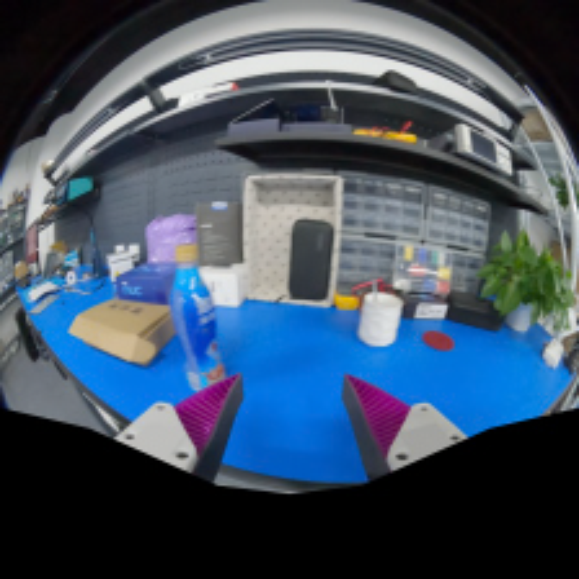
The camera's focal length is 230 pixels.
At which pixel can you see a white cup, and how far away, in inches?
(381, 316), 16 inches
distance from camera to the surface at (202, 306)? Round it.
Approximately 10 inches.
i need the depth for the cardboard box located at (122, 329)
Round it.
Maybe 13 inches.
Which is the more faraway one, the surface at (189, 210) or the surface at (182, 321)?
The surface at (189, 210) is deeper.
